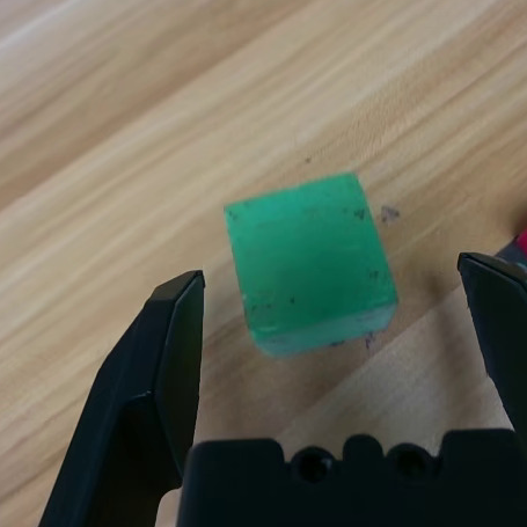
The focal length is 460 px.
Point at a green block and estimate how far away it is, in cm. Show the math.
Position in the image: (312, 263)
Endpoints: (240, 284), (381, 247)
Size in the image = sqrt((381 - 240)**2 + (284 - 247)**2) = 146 px
Physical size ~ 3.8 cm
Depth = focal length * physical size / size in the image = 460 * 3.8 / 146 = 12.0 cm
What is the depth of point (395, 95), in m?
0.182
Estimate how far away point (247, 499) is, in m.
0.055
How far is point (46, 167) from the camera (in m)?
0.191
